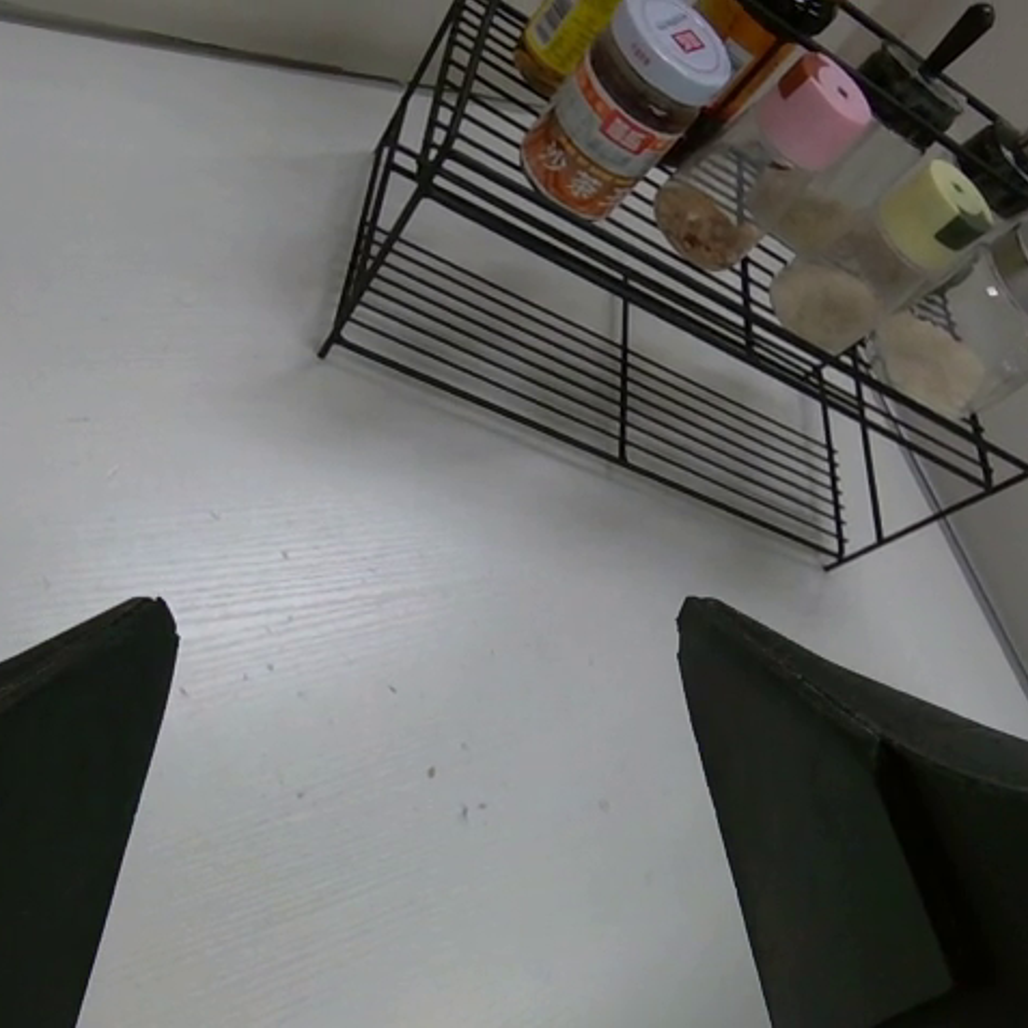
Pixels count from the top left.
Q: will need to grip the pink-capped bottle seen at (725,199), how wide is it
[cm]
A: 5.2 cm
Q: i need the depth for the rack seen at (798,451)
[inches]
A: 27.6 in
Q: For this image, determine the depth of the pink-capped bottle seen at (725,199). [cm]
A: 46.3 cm
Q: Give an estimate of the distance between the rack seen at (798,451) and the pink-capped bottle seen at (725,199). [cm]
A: 30.1 cm
